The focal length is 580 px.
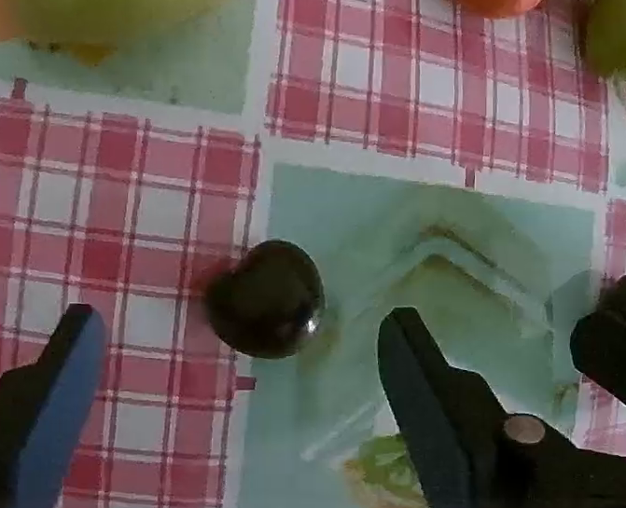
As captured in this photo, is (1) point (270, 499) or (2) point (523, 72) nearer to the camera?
(1) point (270, 499)

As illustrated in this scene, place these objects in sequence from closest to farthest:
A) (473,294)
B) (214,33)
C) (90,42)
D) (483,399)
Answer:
(483,399) < (90,42) < (214,33) < (473,294)

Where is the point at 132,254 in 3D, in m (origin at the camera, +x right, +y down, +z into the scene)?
(-0.043, 0.001, 0.131)

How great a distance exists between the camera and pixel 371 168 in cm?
15.1

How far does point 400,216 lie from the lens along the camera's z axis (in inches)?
6.07

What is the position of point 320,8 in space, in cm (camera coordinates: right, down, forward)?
(0.3, -6.6, 14.5)

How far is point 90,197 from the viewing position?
127 millimetres

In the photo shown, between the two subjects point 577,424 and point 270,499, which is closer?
point 270,499

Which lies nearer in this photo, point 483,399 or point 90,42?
point 483,399

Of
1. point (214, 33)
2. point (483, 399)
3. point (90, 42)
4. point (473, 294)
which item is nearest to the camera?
point (483, 399)

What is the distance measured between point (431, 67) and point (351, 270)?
0.204 feet

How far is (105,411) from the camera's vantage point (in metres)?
0.129

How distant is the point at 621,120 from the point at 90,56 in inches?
7.05

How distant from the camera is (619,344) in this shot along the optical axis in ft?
0.485

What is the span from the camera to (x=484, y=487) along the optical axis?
0.074 meters

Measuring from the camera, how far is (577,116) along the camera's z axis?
0.579ft

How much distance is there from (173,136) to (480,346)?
10.5 centimetres

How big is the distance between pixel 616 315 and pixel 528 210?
0.141 ft

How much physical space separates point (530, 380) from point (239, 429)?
0.092 meters

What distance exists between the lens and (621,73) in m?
0.165

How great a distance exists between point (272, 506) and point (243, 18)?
0.128m

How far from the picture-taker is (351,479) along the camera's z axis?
0.150m

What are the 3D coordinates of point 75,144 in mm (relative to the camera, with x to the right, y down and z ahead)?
(-56, -25, 126)
